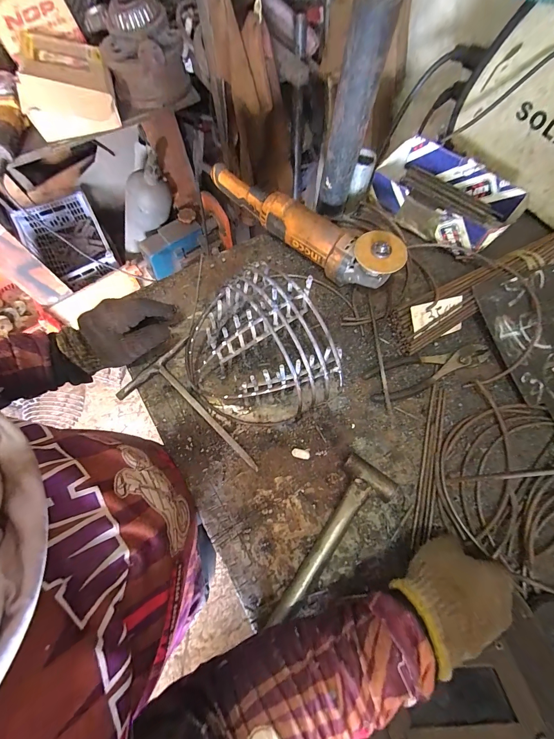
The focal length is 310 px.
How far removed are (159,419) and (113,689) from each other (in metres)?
0.282

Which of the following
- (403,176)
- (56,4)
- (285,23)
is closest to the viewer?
(403,176)

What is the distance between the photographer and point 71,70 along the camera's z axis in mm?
826

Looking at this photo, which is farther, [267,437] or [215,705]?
[267,437]

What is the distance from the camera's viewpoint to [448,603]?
10.49 inches

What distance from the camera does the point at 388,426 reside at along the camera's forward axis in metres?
0.444

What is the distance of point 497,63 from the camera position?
1.592ft

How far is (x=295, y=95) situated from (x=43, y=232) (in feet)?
4.233

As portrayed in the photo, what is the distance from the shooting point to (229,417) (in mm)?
445

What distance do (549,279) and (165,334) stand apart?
1.962 ft

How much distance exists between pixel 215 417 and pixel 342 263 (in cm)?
30.1

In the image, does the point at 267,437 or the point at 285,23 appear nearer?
the point at 267,437

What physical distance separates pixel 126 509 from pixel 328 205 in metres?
0.534

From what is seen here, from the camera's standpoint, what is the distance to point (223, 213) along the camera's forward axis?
1231 millimetres

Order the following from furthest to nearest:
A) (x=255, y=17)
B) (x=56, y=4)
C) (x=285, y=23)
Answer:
1. (x=285, y=23)
2. (x=56, y=4)
3. (x=255, y=17)

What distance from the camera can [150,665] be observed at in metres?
0.282

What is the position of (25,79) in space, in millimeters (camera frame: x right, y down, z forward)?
(-615, -709, 747)

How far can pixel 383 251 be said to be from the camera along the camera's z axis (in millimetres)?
435

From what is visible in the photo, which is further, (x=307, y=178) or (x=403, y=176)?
(x=307, y=178)

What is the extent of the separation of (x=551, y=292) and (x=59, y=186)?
6.871 feet

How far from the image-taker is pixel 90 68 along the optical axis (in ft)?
2.745

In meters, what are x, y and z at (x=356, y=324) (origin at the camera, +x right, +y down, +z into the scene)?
(0.128, -0.073, 0.493)

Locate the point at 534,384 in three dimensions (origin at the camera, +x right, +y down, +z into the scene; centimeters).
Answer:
(37.0, 2.1, 44.0)
